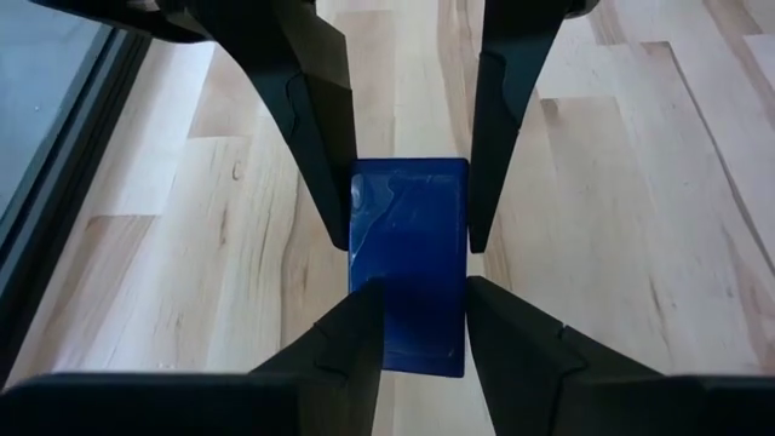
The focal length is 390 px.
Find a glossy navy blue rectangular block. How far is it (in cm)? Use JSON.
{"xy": [407, 218], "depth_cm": 10.7}
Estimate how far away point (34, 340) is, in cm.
19.2
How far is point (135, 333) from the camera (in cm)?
19.0
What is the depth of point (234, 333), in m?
0.186
